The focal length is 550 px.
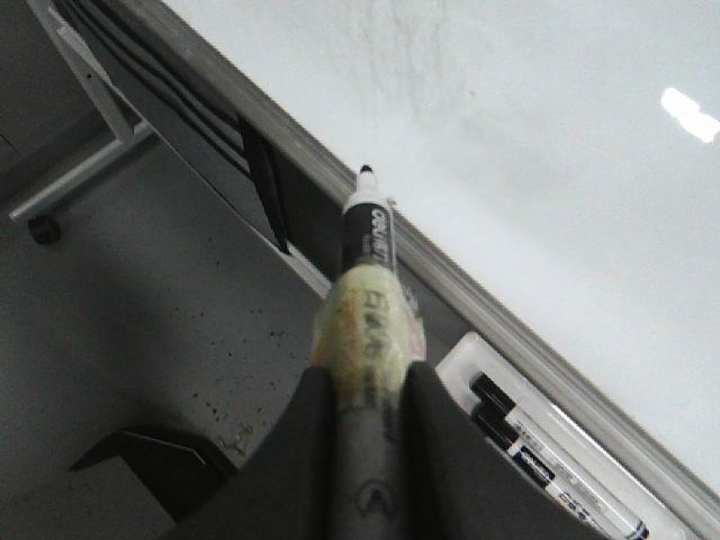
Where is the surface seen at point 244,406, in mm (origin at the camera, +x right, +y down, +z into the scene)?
(-236, 292, 1088)

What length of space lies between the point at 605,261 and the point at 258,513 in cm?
20.7

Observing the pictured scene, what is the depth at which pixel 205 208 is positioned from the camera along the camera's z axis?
1.271 metres

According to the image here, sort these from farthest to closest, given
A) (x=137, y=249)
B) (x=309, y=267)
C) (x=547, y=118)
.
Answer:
1. (x=137, y=249)
2. (x=309, y=267)
3. (x=547, y=118)

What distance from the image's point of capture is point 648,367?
0.775 ft

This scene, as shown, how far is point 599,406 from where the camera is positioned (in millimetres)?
252

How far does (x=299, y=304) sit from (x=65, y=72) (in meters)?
0.678

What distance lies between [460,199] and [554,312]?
6.8 cm

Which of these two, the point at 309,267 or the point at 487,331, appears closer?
the point at 487,331

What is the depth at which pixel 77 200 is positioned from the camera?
4.226 feet

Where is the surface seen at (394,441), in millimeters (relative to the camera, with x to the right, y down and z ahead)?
(5, 32, 96)

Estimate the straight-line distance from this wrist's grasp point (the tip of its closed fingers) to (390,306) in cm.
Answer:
2.3

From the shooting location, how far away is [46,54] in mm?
1085

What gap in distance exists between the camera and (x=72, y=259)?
48.58 inches

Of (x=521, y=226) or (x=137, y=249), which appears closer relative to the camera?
(x=521, y=226)

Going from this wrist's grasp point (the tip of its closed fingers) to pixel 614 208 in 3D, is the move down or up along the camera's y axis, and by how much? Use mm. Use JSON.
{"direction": "up", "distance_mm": 52}

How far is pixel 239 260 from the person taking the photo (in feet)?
3.989

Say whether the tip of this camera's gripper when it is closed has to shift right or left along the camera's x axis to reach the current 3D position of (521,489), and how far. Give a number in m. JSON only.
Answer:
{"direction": "right", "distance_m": 0.019}

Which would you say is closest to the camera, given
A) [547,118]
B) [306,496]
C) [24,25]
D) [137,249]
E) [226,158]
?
[306,496]

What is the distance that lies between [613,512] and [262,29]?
0.379m

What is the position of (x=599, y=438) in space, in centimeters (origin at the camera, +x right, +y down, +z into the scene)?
(10.7, 8.2, 25.3)

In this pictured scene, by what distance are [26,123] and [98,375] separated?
55.2 cm

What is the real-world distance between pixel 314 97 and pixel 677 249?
0.191 m

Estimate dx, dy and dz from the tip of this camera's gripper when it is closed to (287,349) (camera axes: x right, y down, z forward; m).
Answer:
(-0.159, 0.155, 1.014)

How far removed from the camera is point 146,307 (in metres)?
1.182

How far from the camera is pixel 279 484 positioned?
0.238ft
